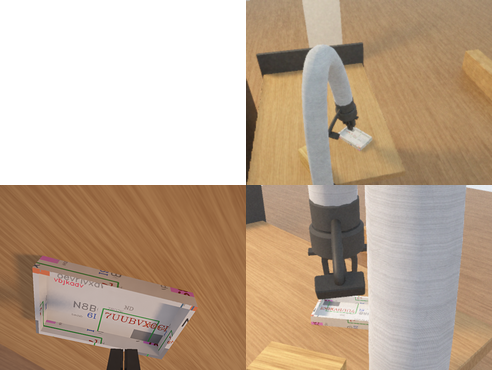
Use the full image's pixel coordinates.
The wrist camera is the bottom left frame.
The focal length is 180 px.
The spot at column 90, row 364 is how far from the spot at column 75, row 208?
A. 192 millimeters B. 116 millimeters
A.

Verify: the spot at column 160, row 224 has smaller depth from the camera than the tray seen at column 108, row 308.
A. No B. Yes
B.

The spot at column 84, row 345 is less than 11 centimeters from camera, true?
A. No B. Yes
A.

